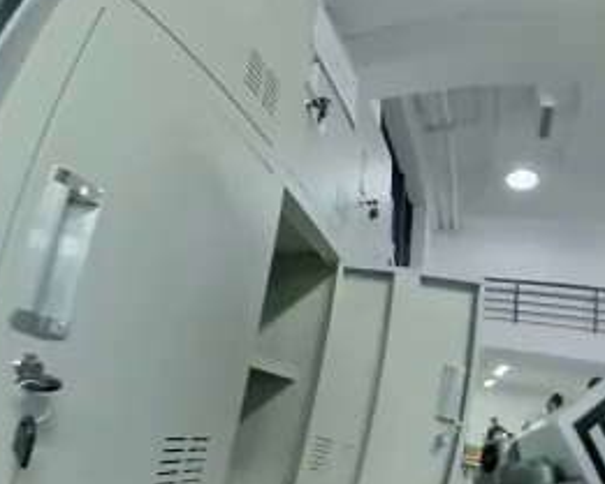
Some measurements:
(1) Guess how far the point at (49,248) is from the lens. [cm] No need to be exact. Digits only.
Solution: 18
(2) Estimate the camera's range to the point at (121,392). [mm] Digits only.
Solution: 213
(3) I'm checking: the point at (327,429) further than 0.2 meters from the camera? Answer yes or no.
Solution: yes
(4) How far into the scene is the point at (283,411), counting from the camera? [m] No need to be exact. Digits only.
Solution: 0.61
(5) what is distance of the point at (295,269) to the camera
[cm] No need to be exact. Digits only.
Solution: 73
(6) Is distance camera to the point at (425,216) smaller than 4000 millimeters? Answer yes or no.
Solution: no
